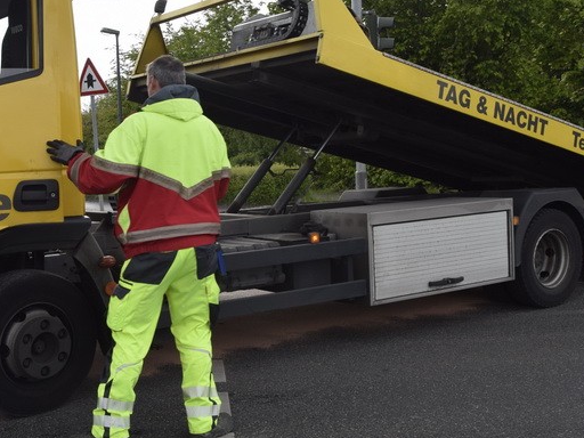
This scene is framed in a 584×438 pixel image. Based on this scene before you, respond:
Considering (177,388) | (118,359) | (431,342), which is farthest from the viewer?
(431,342)

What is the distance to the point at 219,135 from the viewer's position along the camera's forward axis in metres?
4.76

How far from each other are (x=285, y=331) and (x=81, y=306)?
8.10ft

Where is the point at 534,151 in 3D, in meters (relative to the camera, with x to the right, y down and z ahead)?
(1.84, -0.52, 7.47)

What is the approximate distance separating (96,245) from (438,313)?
350cm

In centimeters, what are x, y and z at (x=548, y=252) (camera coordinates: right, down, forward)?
(205, 27, 789)

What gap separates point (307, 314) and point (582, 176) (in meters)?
2.52

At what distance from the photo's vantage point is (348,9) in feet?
19.7

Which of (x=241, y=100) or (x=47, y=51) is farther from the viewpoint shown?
(x=241, y=100)

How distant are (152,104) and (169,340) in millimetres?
1592

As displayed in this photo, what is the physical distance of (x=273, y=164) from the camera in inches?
312

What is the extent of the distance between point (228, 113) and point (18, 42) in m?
3.00

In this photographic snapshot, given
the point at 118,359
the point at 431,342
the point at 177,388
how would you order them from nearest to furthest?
1. the point at 118,359
2. the point at 177,388
3. the point at 431,342

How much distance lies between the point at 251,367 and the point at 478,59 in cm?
1399

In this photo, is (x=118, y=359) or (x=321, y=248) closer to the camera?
(x=118, y=359)

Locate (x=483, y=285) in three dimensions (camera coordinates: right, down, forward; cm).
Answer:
(139, 49, 717)

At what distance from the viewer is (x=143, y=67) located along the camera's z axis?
731 centimetres

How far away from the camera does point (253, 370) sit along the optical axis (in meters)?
5.97

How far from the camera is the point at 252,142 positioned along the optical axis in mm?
10720

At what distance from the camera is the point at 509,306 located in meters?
7.89

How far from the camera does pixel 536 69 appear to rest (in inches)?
914

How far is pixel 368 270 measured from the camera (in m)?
6.40
